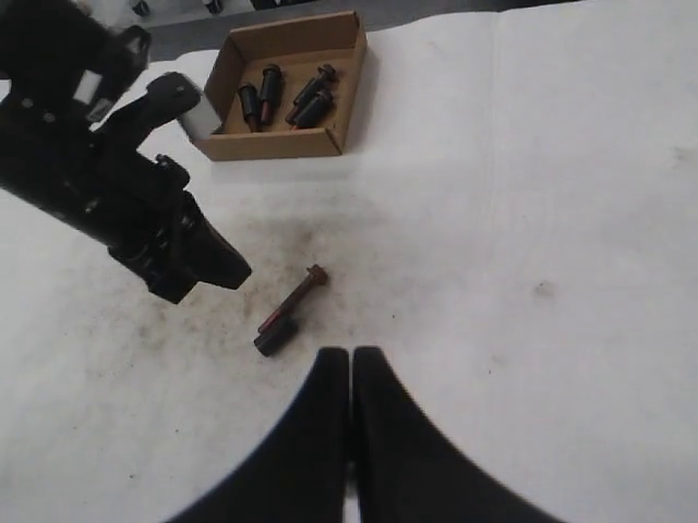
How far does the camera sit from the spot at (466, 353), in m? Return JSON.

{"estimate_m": 0.388}

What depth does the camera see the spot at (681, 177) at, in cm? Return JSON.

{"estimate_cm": 39.6}

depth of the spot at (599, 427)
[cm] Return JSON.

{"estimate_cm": 33.9}

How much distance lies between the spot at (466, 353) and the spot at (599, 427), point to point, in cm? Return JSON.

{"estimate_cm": 9.4}

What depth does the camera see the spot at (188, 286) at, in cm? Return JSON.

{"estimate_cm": 34.1}

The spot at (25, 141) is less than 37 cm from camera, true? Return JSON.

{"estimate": true}

